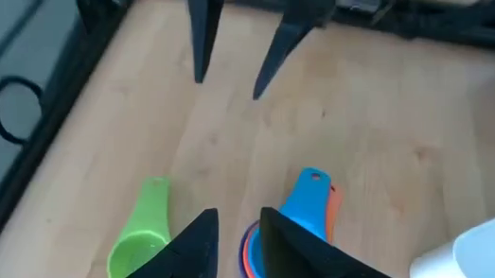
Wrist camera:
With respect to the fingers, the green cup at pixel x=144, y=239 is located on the left.
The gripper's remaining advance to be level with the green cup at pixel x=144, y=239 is 17.7 centimetres.
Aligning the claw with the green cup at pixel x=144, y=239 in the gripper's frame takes 8.1 centimetres left and 11.7 centimetres down.
